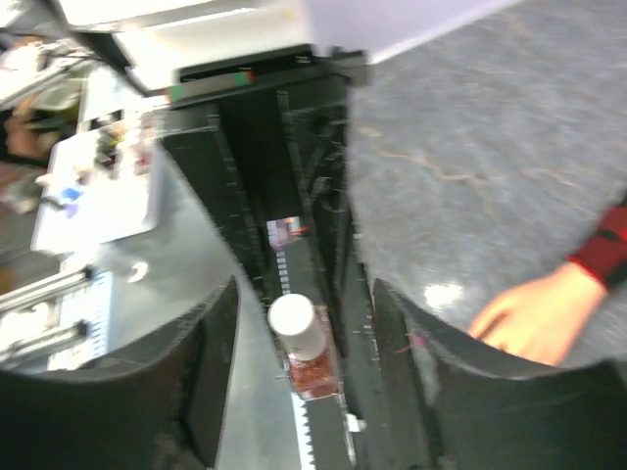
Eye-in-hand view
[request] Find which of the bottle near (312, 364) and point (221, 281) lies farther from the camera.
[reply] point (221, 281)
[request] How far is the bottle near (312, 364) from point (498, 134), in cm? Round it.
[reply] 51 cm
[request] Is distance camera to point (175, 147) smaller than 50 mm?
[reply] no
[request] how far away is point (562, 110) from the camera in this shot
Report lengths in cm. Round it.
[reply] 52 cm
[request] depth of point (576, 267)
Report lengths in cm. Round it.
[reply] 41 cm
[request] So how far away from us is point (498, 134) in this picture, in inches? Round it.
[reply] 21 in
